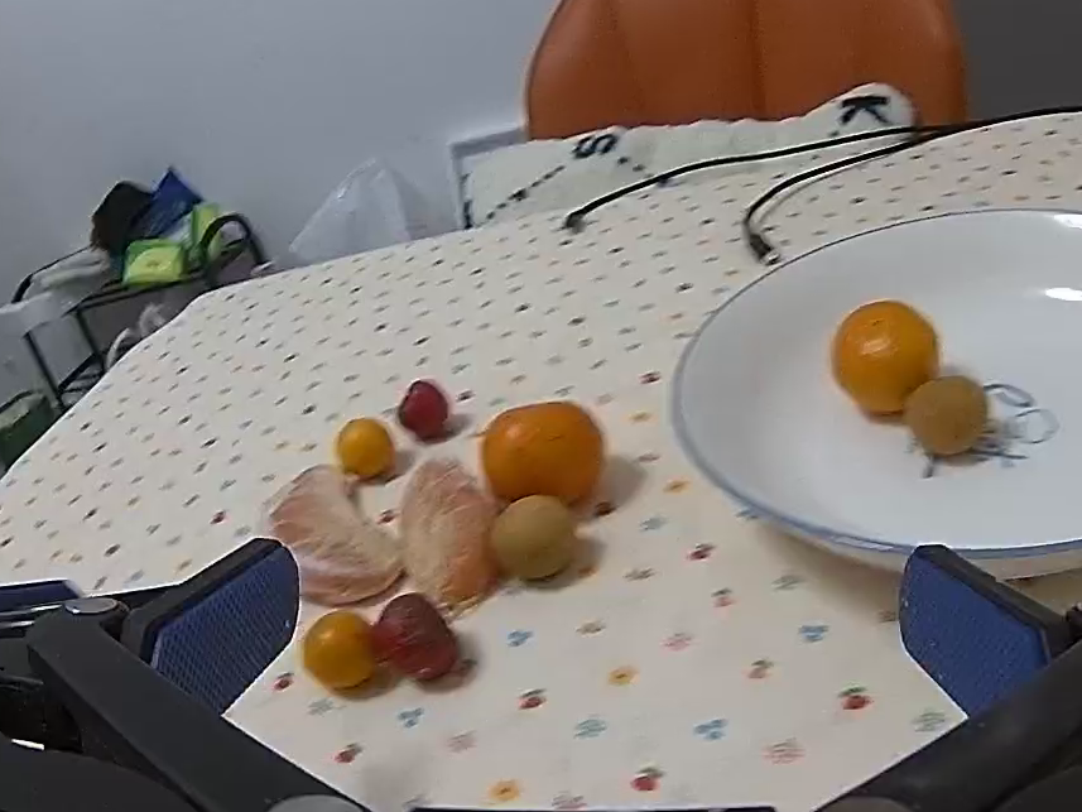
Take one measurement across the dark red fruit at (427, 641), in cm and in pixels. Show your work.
Actual size ≈ 2.6 cm
Opposite edges: (379, 615), (457, 658)
Size in pixels = √((457 - 379)² + (658 - 615)²) = 89 px
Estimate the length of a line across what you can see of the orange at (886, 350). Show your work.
Actual size ≈ 3.6 cm
Opposite edges: (847, 390), (922, 315)
Size in pixels = √((922 - 847)² + (390 - 315)²) = 106 px
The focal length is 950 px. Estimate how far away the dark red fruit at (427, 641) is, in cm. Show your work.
Distance from the camera = focal length · actual size / size in pixels = 950 · 2.6 / 89 = 27.8 cm
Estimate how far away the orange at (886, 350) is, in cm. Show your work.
Distance from the camera = focal length · actual size / size in pixels = 950 · 3.6 / 106 = 32.3 cm
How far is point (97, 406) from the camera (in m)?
0.541
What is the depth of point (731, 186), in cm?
59.1
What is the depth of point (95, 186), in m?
2.034
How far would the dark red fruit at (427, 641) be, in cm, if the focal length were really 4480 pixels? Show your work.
Distance from the camera = focal length · actual size / size in pixels = 4480 · 2.6 / 89 = 130.9 cm
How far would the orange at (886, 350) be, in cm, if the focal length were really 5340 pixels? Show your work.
Distance from the camera = focal length · actual size / size in pixels = 5340 · 3.6 / 106 = 181.4 cm
